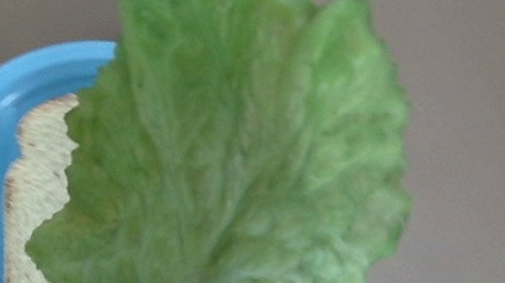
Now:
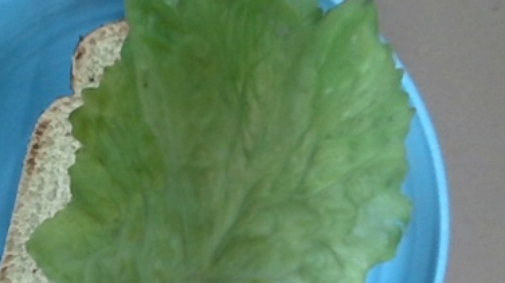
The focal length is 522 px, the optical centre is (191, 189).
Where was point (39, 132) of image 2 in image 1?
[8, 185]
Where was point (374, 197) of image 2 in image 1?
moved
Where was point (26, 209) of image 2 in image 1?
[12, 235]
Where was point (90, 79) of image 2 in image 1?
[31, 145]
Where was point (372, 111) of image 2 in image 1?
moved
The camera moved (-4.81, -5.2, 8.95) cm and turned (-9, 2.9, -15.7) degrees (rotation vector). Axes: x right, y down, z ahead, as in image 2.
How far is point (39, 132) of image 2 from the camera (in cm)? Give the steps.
Match in image 1: (8, 185)
Lens distortion: small
With the camera's turn undone = (8, 185) rotated by (9, -2.9, 15.7) degrees = (-7, 47)
Parallax in y = 47 - 132 = -85 px
Pixels from centre = 47 - 189 = -142 px
Depth = (focal length * move down - pixels from centre * move ahead) / parallax = (522 * (-5.2) - (-142) * 8.95) / (-85) = (-2714.4 - (-1270.9)) / (-85) = -1443.5 / (-85) = 17.0 cm
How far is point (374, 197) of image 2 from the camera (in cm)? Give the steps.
Match in image 1: it moved, so can't triangulate
Estimated depth: about 14.0 cm
